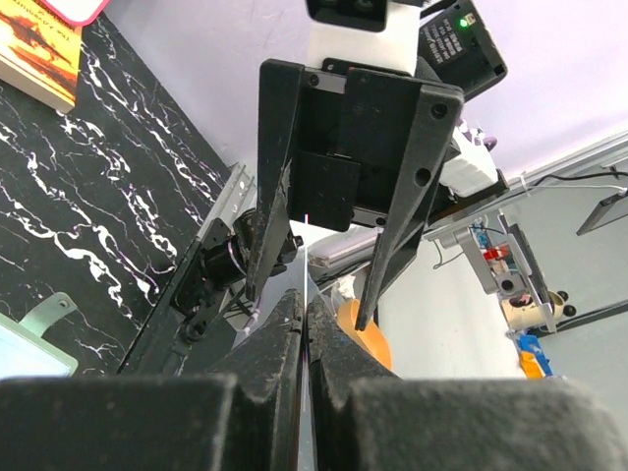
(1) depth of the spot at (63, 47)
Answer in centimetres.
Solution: 52.0 cm
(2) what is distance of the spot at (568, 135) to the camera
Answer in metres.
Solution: 0.747 m
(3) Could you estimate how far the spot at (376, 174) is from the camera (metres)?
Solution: 0.245 m
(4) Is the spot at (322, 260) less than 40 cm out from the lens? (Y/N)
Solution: N
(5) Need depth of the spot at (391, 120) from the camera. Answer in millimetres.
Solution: 225 mm
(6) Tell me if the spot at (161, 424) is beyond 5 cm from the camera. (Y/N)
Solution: N
